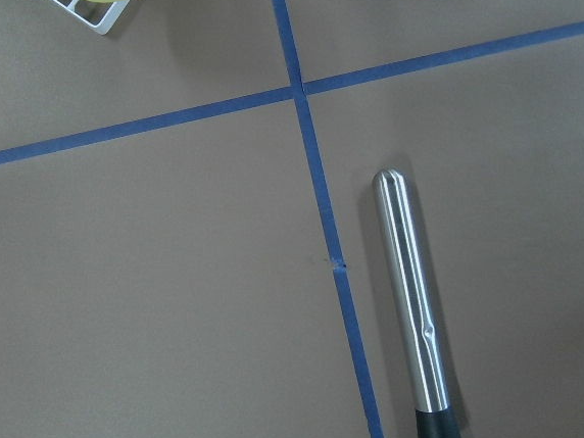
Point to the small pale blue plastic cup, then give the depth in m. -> Not found.
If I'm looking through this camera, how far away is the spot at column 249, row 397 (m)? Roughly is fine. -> About 0.36 meters.
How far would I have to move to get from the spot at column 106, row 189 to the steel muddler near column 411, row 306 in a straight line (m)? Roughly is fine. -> About 0.24 meters.
